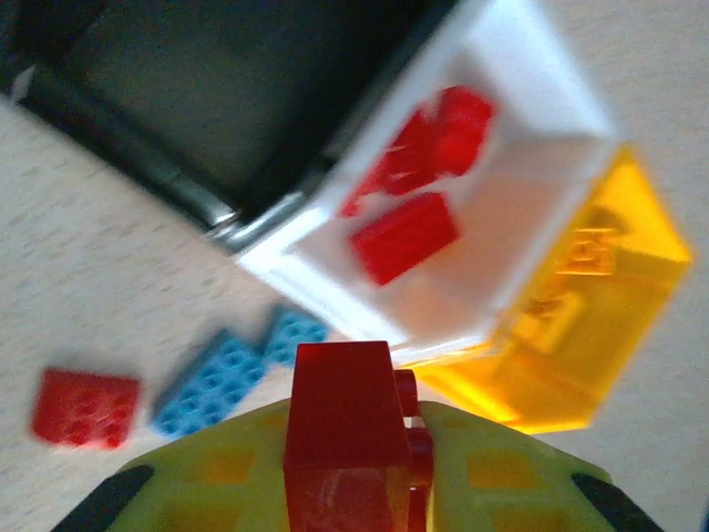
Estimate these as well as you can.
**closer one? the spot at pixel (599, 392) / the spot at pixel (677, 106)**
the spot at pixel (599, 392)

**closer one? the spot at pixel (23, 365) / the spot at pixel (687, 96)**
the spot at pixel (23, 365)

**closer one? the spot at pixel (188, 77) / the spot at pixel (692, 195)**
the spot at pixel (188, 77)

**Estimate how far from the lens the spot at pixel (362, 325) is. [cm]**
24.3 centimetres

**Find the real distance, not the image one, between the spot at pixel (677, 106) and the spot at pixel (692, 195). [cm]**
8.9 centimetres

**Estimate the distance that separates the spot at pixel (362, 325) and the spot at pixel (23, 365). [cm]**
17.4 centimetres

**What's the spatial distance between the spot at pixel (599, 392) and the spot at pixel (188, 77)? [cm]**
31.2 centimetres

